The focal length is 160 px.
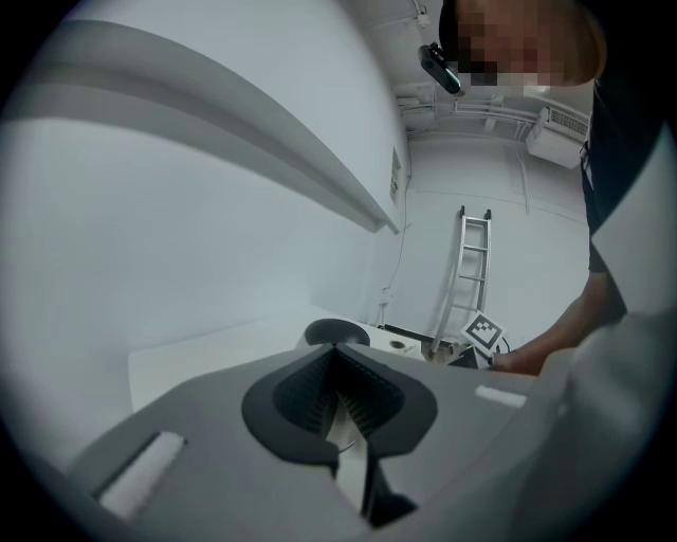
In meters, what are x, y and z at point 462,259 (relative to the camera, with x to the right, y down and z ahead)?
(1.602, -0.127, 1.735)

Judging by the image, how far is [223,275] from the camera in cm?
44.4

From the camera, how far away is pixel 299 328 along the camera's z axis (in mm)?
600

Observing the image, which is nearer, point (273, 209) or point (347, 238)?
point (273, 209)

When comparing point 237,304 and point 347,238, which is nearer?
point 237,304

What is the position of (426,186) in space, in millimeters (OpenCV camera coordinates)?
(1253, -1166, 1923)

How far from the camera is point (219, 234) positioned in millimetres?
406

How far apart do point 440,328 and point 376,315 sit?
2.818 feet

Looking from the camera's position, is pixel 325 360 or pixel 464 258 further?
pixel 464 258

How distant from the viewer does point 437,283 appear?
1.90 meters

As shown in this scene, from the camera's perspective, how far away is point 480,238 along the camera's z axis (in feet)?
5.32

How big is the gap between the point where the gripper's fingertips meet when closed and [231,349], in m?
0.46

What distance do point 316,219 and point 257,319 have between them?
539 millimetres

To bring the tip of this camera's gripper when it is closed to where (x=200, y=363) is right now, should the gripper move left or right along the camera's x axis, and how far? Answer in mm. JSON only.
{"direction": "left", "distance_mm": 357}

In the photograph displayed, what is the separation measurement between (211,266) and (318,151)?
21.93 inches

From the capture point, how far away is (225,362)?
0.34 metres

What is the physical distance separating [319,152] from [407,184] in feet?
6.55

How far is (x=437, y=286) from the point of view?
6.232ft

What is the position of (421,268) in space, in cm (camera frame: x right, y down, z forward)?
(112.3, -2.0, 198.8)

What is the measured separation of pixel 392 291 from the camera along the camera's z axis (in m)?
2.14

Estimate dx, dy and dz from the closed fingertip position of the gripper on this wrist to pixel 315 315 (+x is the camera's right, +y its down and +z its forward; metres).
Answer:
(-0.113, 0.170, 0.641)

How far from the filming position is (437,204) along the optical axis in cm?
187.5

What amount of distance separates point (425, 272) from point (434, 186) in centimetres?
121.0

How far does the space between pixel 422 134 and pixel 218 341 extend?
10.460 feet

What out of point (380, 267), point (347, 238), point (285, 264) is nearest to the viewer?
point (285, 264)

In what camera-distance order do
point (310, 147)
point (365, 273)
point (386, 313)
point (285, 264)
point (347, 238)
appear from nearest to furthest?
point (310, 147)
point (285, 264)
point (347, 238)
point (365, 273)
point (386, 313)

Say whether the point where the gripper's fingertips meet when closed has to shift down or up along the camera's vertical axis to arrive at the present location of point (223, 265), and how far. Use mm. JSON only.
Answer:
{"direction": "up", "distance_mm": 68}
